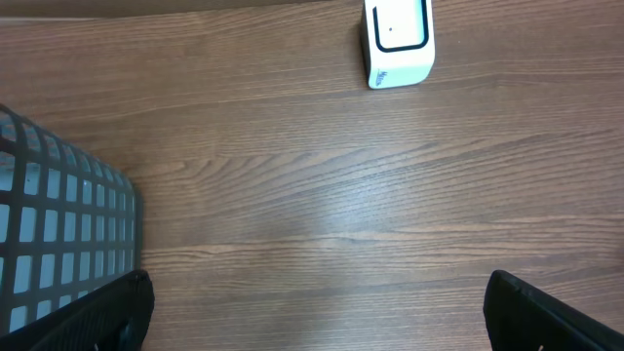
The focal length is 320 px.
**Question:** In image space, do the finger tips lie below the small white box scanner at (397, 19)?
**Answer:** yes

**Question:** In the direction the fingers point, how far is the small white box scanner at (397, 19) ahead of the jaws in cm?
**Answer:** 40.5

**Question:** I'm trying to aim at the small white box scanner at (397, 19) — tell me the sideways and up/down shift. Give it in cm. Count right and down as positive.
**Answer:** [11.1, -7.5]

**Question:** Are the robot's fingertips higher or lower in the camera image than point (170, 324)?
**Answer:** higher

